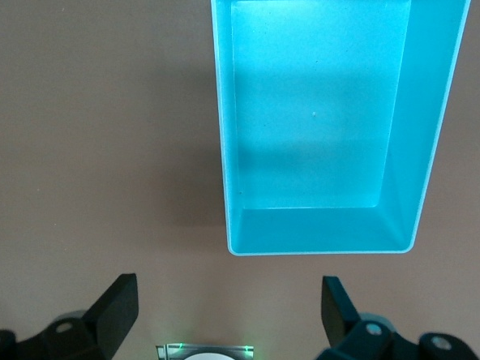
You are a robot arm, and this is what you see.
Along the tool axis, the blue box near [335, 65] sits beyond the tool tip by 0.265 metres.
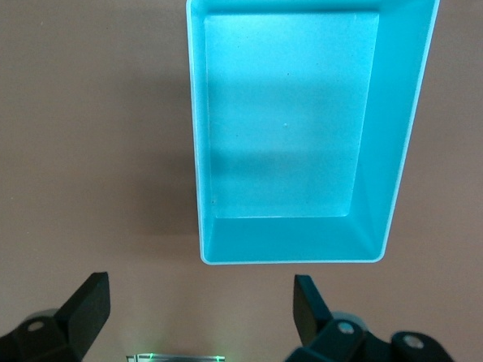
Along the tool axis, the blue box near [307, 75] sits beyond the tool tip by 0.275 metres.
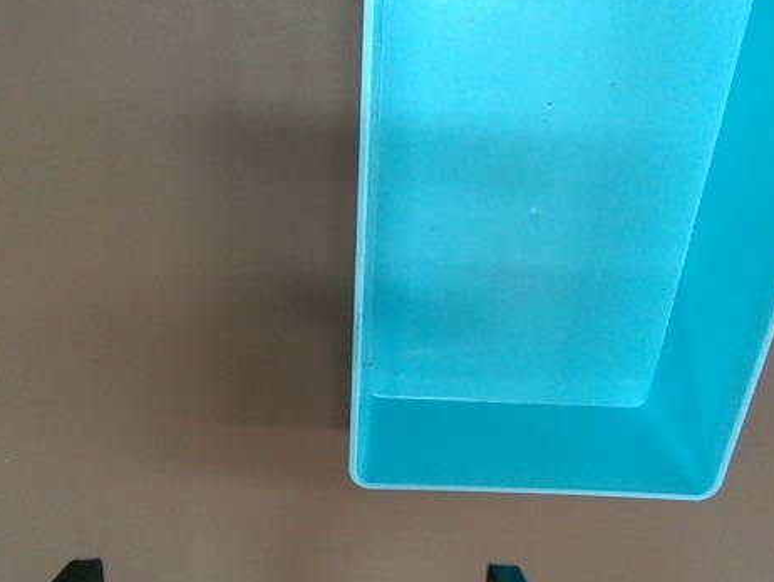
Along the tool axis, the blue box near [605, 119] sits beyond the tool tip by 0.273 metres.
